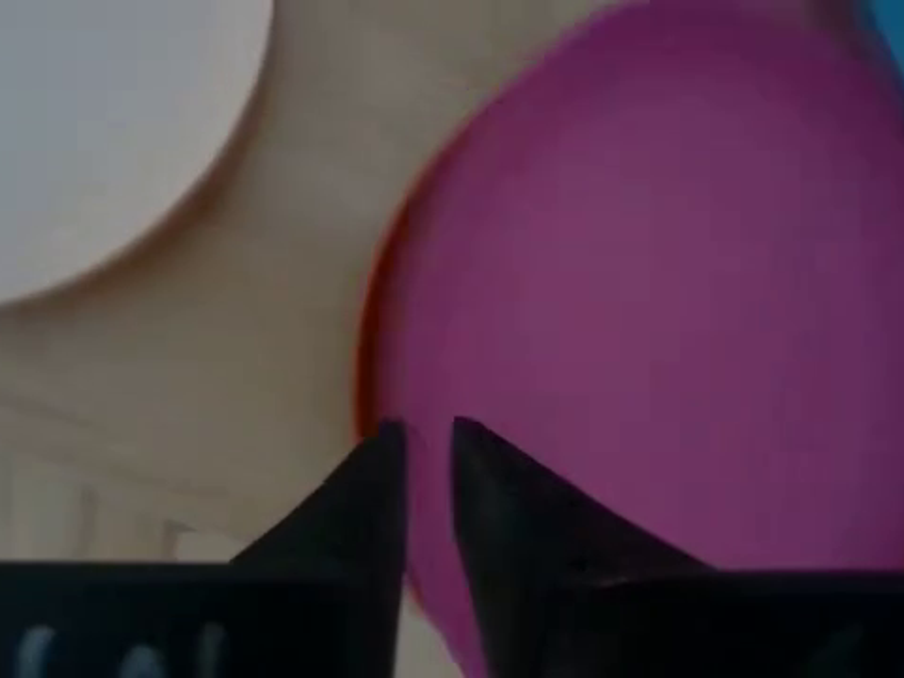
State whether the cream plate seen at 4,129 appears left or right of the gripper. left
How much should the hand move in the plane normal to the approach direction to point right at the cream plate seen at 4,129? 11.5 cm left, 5.4 cm up
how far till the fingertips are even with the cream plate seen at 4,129 8.0 cm
